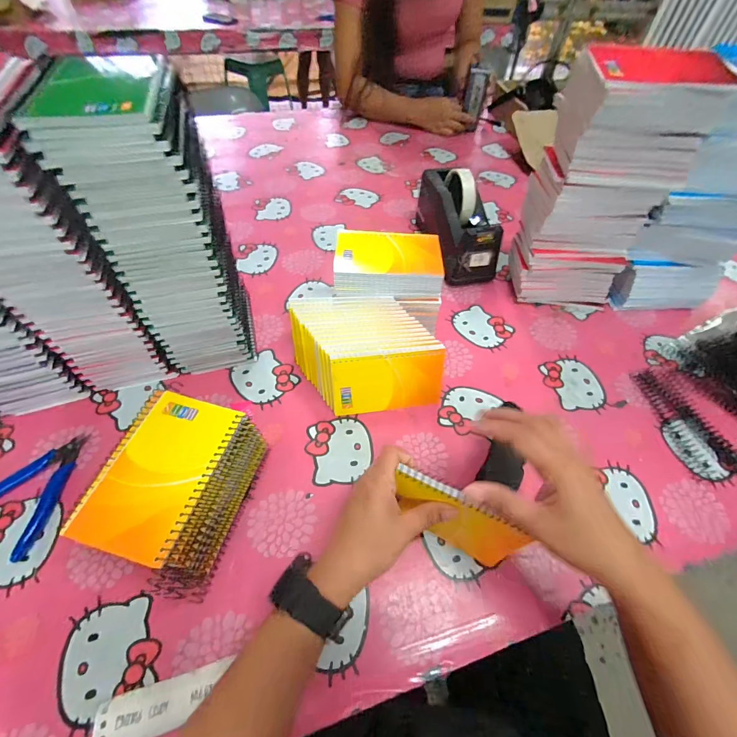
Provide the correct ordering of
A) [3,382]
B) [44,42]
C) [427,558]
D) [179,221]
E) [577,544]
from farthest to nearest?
[44,42] > [3,382] > [427,558] > [179,221] > [577,544]

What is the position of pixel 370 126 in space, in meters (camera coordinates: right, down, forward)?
(0.004, -0.636, 0.937)

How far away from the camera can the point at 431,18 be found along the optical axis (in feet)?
3.153

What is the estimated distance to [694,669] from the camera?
0.733ft

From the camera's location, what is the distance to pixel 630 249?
49.1cm

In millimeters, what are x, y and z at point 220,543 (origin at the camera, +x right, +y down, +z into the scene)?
(-140, 166, 338)

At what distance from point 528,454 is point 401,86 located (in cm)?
117.3

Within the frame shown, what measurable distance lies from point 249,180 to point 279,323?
1.408ft

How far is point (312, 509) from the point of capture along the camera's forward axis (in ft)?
1.210

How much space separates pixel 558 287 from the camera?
55.1 cm

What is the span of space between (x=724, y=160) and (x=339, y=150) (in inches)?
27.94

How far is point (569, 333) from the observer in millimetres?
523

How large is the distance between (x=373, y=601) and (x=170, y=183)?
0.398 meters

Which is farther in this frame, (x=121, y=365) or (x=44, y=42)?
(x=44, y=42)

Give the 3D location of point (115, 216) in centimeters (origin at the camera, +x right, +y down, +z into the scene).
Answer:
(-20.8, -12.5, 29.3)

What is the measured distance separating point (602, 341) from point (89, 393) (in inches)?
27.15

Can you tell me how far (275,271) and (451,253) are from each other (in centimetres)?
28.4

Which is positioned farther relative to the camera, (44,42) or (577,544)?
(44,42)

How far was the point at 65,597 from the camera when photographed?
316mm

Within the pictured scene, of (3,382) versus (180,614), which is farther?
(3,382)

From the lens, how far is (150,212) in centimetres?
29.8

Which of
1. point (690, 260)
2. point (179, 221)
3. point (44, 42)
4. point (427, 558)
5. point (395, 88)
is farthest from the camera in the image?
point (44, 42)

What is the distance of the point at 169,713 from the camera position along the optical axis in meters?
0.278
